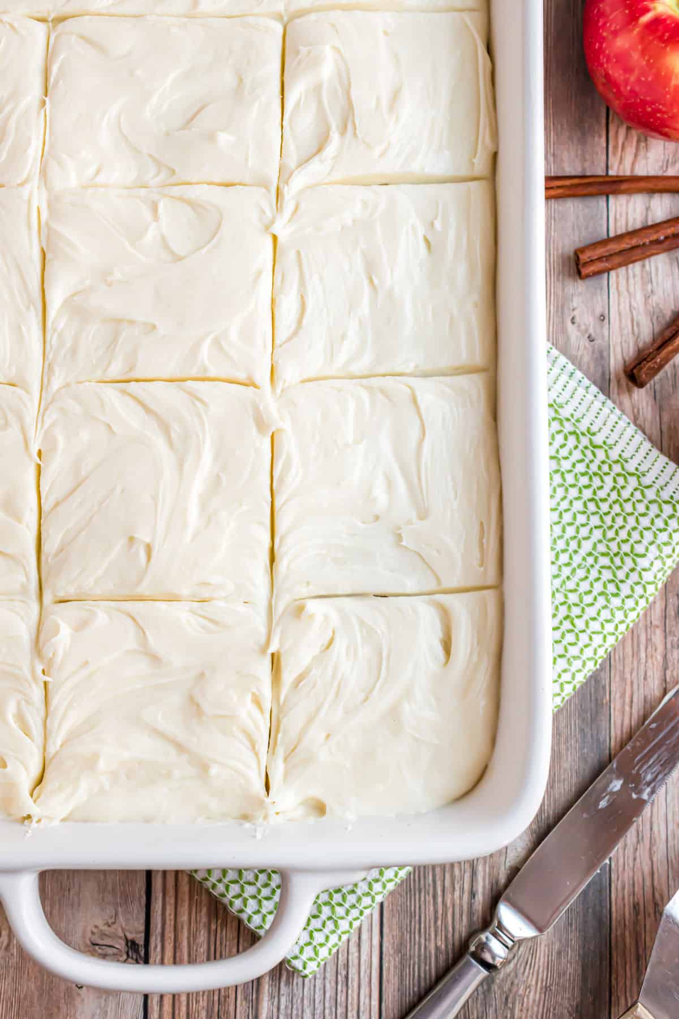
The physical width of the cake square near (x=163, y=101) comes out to 7.6 centimetres.
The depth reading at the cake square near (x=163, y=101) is 43.8 centimetres.
